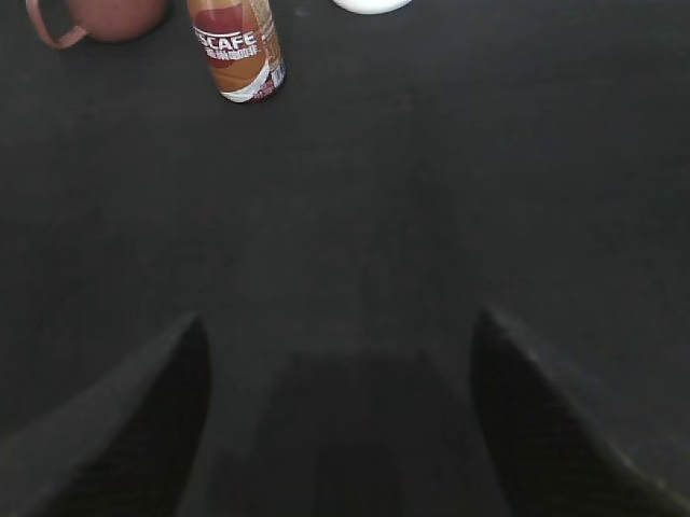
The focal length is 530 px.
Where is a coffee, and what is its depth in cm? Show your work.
Pixel: (235, 51)
Endpoints: (205, 54), (277, 37)
Apparent size = √((277 − 205)² + (54 − 37)²) = 74 px
Real size ≈ 4.4 cm
Depth = focal length × real size / apparent size = 530 × 4.4 / 74 = 31.5 cm
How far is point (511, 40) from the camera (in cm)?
36.0
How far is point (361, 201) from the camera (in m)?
0.299
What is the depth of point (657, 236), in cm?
26.5
